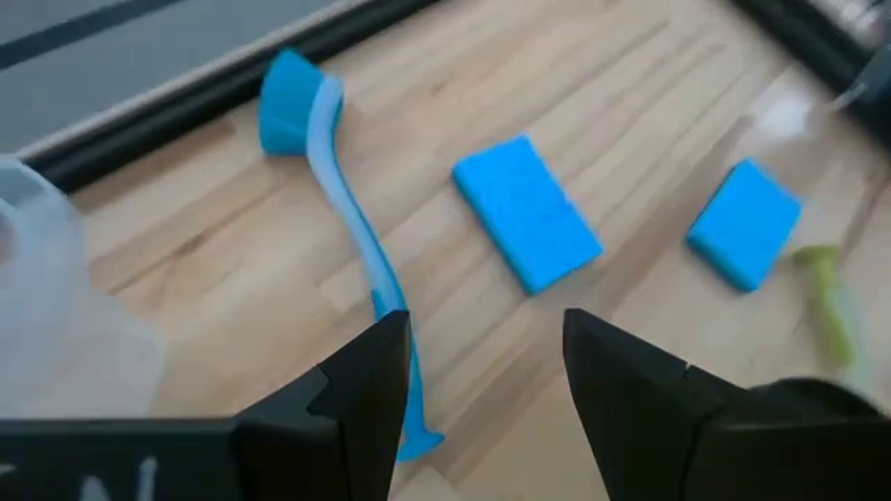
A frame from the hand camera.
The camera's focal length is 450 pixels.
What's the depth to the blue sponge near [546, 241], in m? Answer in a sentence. The blue sponge near [546, 241] sits about 0.304 m away.
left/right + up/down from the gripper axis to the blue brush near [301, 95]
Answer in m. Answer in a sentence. To center the blue brush near [301, 95] on the tool axis, the gripper moves 0.104 m left and 0.053 m up.
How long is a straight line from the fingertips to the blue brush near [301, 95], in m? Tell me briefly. 0.234 m.
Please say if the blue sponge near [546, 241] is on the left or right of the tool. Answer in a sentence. For the blue sponge near [546, 241], it's right.
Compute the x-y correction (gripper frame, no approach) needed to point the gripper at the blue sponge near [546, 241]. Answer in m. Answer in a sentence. The in-plane displacement from the gripper axis to the blue sponge near [546, 241] amounts to 0.055 m right and 0.040 m down.
